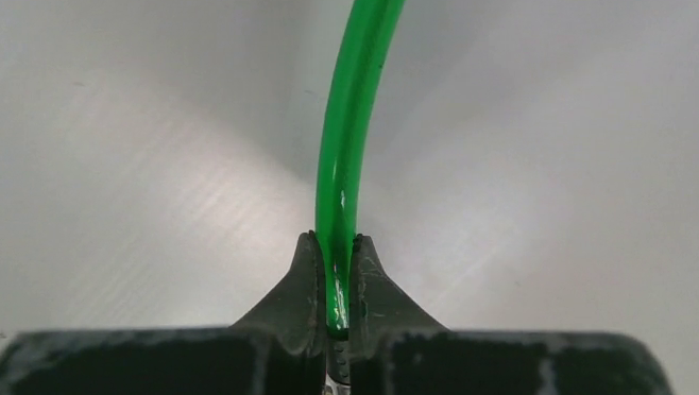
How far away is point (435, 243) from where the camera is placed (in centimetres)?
18.7

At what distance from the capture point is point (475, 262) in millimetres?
194

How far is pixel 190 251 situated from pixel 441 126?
10.5cm

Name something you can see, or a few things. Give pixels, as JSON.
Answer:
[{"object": "green cable", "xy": [353, 92]}]

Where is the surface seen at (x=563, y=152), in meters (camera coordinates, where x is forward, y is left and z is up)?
(0.175, -0.082, 0.017)

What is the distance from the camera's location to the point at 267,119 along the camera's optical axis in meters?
0.155

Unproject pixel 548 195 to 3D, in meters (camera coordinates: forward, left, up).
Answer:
(0.183, -0.080, 0.001)

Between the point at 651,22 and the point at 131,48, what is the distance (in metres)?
0.174

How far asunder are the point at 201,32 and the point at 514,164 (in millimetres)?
121

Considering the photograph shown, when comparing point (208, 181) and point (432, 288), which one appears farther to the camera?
point (432, 288)

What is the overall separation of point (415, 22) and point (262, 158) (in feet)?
0.227

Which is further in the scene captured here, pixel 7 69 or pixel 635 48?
pixel 635 48

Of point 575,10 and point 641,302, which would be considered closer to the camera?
point 575,10

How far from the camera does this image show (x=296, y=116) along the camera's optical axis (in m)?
0.156

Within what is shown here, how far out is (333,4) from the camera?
14.1cm

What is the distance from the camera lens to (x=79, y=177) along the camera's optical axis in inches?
6.17

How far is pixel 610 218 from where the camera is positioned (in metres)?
0.192

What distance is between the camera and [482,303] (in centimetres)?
20.5
